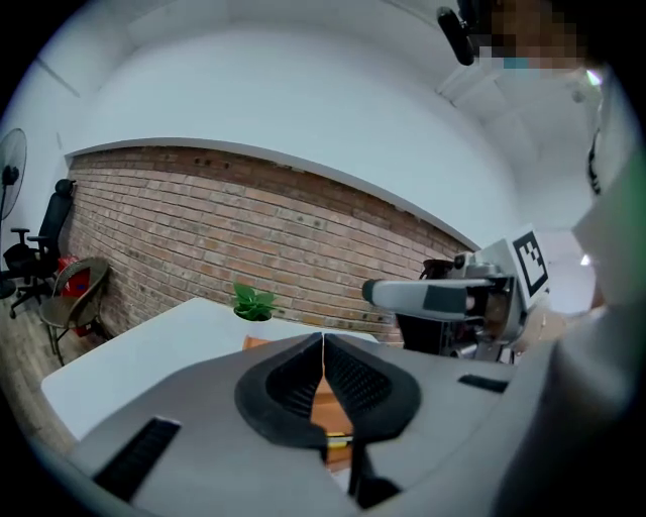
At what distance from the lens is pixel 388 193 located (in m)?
0.685

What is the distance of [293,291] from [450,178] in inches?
48.04

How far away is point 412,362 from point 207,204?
902mm

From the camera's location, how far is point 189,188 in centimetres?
60.7

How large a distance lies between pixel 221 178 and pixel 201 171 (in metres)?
0.140

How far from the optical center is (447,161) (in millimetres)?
769

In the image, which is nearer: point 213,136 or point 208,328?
point 208,328

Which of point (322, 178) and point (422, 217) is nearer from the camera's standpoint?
point (322, 178)

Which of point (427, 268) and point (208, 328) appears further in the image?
point (427, 268)

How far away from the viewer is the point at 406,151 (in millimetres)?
693

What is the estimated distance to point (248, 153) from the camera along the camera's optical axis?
1.973ft

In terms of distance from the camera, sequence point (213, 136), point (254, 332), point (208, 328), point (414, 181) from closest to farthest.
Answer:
point (254, 332)
point (208, 328)
point (213, 136)
point (414, 181)

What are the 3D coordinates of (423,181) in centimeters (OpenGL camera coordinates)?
(56.9, 43.3, -72.3)

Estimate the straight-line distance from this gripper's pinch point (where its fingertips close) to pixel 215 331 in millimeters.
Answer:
455

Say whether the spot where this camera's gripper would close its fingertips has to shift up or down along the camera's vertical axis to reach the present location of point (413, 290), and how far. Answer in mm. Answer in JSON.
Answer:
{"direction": "up", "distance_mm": 27}

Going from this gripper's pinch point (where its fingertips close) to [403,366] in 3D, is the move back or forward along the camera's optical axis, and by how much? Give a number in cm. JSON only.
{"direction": "back", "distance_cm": 5.2}

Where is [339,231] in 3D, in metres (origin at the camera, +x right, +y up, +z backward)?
(0.084, 0.131, -0.769)

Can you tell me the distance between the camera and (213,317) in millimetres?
442

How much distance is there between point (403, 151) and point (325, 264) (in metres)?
0.757

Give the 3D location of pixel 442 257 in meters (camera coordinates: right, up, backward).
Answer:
(0.860, -0.004, -0.937)

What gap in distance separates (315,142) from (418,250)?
85.0 cm

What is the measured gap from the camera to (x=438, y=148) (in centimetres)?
74.9

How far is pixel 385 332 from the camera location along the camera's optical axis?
2.812 ft

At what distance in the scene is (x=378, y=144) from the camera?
656 millimetres

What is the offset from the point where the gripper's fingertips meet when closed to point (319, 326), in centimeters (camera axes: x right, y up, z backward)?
(-2.7, -31.4, -65.7)

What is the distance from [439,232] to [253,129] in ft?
4.149

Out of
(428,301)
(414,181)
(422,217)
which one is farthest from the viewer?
(422,217)
